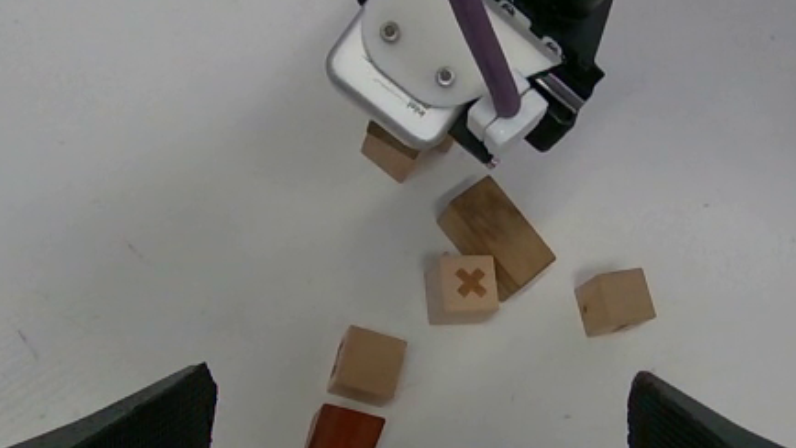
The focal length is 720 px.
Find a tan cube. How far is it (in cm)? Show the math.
Position in the image: (613, 300)
Edge pixels: (581, 311), (647, 290)
Size in pixels = √((647 − 581)² + (311 − 290)²) = 69 px
Physical size ≈ 3.8 cm
Distance from the camera = focal length × physical size / size in pixels = 720 × 3.8 / 69 = 39.7 cm
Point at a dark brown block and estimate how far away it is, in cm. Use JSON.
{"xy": [343, 437], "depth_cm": 33.3}
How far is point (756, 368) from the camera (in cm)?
44.4
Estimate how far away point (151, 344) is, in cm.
34.6
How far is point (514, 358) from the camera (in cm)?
39.9
